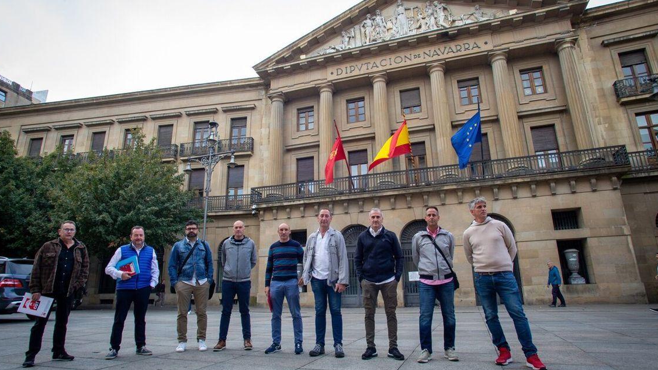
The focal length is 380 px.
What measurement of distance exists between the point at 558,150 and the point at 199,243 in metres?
18.6

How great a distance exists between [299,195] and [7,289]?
12.5 metres

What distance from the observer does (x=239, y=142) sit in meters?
25.0

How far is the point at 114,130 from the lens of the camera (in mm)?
27604

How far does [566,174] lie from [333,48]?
14629 mm

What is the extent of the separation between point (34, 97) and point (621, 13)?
55140mm

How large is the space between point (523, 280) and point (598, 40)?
13376mm

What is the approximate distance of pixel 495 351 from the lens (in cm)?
521

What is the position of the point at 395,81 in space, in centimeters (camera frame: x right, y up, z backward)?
(397, 618, -2252)

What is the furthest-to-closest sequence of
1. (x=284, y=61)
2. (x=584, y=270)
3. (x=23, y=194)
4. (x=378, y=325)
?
(x=284, y=61), (x=23, y=194), (x=584, y=270), (x=378, y=325)

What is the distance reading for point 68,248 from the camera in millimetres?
5541

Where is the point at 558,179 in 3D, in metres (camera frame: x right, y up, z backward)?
(9.95, 0.23, -16.22)

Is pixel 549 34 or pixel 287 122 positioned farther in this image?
pixel 287 122

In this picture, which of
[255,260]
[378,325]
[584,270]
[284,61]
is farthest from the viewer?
[284,61]

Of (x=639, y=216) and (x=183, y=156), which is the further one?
(x=183, y=156)

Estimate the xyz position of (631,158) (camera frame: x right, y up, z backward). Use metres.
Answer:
(14.01, 1.22, -17.29)

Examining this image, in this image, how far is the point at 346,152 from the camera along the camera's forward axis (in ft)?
73.3

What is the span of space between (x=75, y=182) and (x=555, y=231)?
21.9 meters

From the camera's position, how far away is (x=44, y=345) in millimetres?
6482

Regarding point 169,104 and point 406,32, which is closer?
point 406,32

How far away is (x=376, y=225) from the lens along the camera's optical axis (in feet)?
17.7

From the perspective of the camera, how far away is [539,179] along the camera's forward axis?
1628cm

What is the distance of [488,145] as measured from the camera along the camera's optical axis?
19819 millimetres
